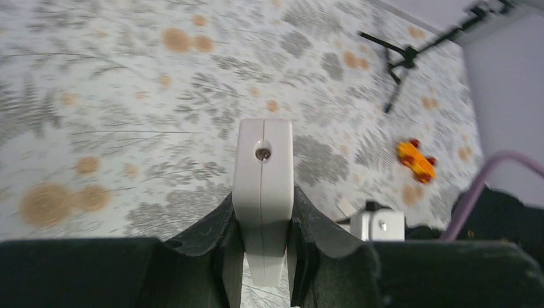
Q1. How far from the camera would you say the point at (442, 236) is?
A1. The point at (442, 236) appears at a camera distance of 27.7 cm.

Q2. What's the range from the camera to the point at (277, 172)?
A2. The camera is separated from the point at (277, 172) by 9.3 cm.

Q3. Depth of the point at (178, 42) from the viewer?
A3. The distance between the lens and the point at (178, 42) is 40.4 cm.

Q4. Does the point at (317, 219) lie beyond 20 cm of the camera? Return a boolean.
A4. False

